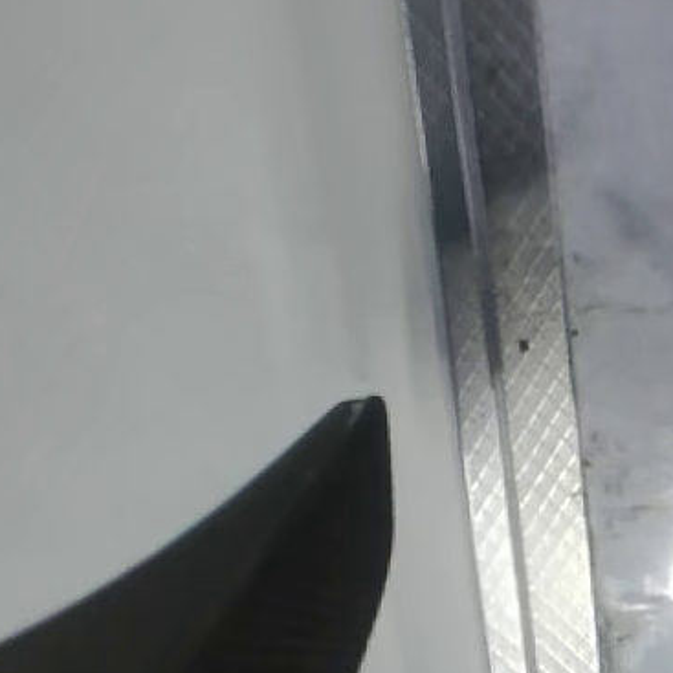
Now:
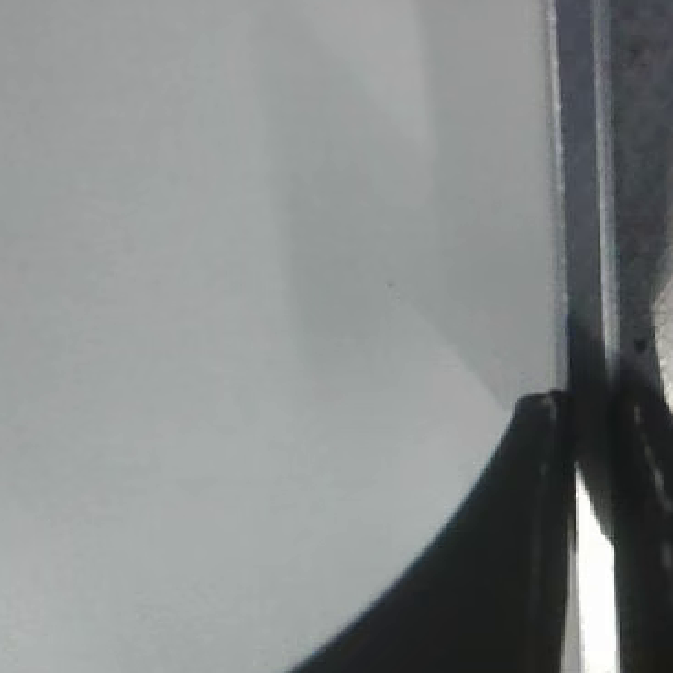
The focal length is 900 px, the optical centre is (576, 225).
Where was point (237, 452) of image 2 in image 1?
[149, 462]
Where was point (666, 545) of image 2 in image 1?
on the gripper
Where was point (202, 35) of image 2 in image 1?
[104, 70]
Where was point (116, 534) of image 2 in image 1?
[36, 548]
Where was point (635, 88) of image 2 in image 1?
[501, 106]
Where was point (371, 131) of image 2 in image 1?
[264, 152]
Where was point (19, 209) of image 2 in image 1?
out of view
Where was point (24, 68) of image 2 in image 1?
out of view
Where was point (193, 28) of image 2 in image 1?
[95, 63]
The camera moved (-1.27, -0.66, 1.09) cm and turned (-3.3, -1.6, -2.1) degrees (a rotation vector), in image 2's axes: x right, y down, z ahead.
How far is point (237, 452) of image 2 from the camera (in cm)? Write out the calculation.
Same point in image 1: (149, 462)
Lens distortion: small
Without the rotation = (149, 462) rotated by (3.3, 1.6, 2.1) degrees = (177, 390)
Parallax in y = 390 − 452 = -62 px
Pixels from centre = 390 − 225 = 165 px
Depth = (focal length × move down − pixels from centre × move ahead) ÷ parallax = (900 × (-0.66) − 165 × 1.09) ÷ (-62) = (-594 − 179.85) ÷ (-62) = -773.85 ÷ (-62) = 12.5 cm
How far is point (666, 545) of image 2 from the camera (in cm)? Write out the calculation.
Same point in image 1: it moves with the camera, so can't triangulate
Estimated depth ≈ 8.2 cm
